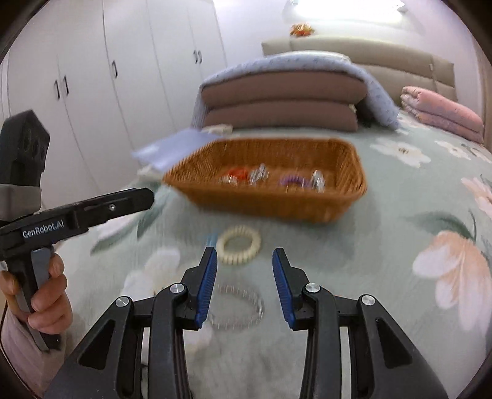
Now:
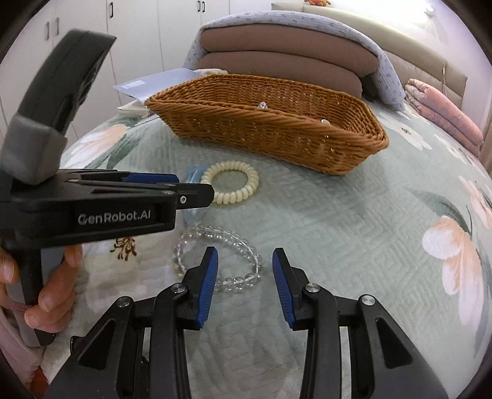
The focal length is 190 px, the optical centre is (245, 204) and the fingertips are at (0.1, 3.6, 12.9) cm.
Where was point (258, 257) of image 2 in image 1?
[261, 301]
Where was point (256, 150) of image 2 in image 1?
[258, 213]
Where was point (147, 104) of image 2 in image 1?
[165, 180]
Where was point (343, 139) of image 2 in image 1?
[322, 199]
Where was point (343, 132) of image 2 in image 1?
[322, 192]
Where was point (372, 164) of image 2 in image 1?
[363, 202]
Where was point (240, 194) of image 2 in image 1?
[246, 254]
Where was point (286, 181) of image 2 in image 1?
[283, 238]
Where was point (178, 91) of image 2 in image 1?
[190, 164]
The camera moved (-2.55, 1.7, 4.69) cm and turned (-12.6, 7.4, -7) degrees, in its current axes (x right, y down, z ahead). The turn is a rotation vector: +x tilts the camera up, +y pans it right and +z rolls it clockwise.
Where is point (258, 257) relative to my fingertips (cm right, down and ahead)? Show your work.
In image 1: (261, 301)
Lens distortion: small
Corrected for the turn = (261, 301) rotated by (12.6, -7.4, 7) degrees = (228, 253)
Shift in x = 228 - 258 = -30 px
Pixels from centre = 228 - 245 = -17 px
Depth = (focal length * move right - pixels from centre * move ahead) / shift = (190 * (-2.55) - (-17) * 4.69) / (-30) = (-484.5 - (-79.73)) / (-30) = -404.77 / (-30) = 13.5 cm
Right of the camera: about 1.0 cm
Down from the camera: about 3.9 cm
From the fingertips = (right, down, depth) - fingertips = (1.0, 3.9, 13.5) - (0.1, 3.6, 12.9) = (0.9, 0.3, 0.6) cm
Would the fingertips close on that exact spot? yes
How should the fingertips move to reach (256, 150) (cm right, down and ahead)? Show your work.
In image 1: (258, 213)
Lens distortion: too large to triangulate
Depth by eye: about 20.9 cm
Right of the camera: about 1.3 cm
Down from the camera: about -6.2 cm
From the fingertips = (right, down, depth) - fingertips = (1.3, -6.2, 20.9) - (0.1, 3.6, 12.9) = (1.2, -9.8, 8.0) cm
Would the fingertips close on that exact spot? no
